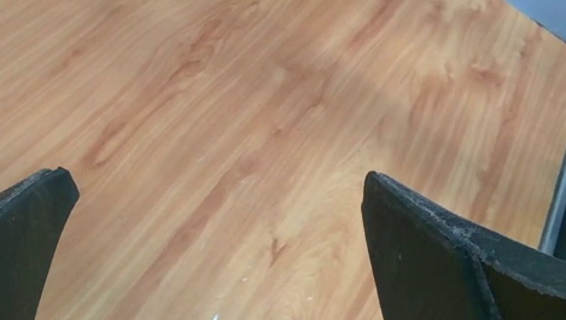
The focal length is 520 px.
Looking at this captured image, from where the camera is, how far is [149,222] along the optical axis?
0.393 m

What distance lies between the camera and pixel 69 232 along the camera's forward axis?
36.6cm

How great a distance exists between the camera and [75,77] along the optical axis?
42.3 cm

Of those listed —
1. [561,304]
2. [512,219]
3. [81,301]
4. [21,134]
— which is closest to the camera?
[561,304]

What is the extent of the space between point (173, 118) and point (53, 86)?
10.4 cm

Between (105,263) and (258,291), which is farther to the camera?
(258,291)

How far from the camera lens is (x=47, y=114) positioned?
0.398m

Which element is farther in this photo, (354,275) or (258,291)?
(354,275)

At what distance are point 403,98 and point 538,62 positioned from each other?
23.3cm

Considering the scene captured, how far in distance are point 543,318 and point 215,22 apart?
476 millimetres

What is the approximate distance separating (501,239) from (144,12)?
0.445m

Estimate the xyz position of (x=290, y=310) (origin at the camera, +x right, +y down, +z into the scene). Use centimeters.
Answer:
(0.4, 11.3, 40.7)

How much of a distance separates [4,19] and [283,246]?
30.8 centimetres

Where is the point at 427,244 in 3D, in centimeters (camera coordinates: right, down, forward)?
(2.8, 1.7, 11.0)

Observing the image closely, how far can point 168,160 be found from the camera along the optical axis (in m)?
0.423

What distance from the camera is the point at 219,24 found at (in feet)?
1.682

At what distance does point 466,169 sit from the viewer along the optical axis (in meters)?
0.548

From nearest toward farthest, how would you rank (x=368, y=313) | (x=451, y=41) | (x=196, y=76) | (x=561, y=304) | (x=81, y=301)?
(x=561, y=304) < (x=81, y=301) < (x=368, y=313) < (x=196, y=76) < (x=451, y=41)

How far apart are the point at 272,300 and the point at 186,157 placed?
0.131m

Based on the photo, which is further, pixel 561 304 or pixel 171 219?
pixel 171 219

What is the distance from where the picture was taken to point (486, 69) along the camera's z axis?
637 mm

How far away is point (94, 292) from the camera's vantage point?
0.355 meters

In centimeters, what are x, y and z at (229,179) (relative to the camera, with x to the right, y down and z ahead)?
(-4.6, 1.6, 43.8)
